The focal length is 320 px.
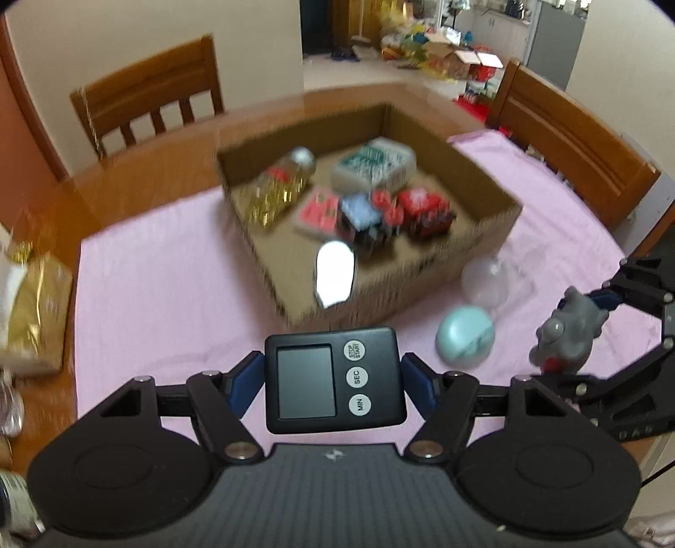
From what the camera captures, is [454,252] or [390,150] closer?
[454,252]

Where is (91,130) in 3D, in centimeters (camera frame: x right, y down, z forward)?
(-59.6, -37.6, 53.0)

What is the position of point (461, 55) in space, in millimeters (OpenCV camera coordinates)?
(1231, -2204, 2259)

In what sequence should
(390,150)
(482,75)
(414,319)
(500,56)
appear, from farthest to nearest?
(500,56) → (482,75) → (390,150) → (414,319)

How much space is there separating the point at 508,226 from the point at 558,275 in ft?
0.390

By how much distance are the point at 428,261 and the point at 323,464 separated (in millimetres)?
202

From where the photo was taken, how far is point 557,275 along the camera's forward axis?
316mm

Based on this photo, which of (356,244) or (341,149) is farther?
(341,149)

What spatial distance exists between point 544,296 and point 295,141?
0.357 metres

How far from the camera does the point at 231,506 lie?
4.2 cm

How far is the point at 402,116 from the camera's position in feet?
1.223

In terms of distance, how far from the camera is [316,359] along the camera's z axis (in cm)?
14.1

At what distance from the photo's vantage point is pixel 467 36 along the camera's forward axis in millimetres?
3139

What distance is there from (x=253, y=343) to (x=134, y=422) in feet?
0.706

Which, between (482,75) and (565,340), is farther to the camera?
(482,75)

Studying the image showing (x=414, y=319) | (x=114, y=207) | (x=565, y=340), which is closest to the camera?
(x=565, y=340)

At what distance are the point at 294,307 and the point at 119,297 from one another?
21.0 cm

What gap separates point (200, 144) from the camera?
0.459 meters

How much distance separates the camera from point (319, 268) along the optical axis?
290mm

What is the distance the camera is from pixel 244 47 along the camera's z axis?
58.95 inches

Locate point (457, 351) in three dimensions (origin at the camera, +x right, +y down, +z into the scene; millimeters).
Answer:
(107, 59, 253)

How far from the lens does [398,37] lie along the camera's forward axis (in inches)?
107.26

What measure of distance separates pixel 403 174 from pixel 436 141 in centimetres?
6.8
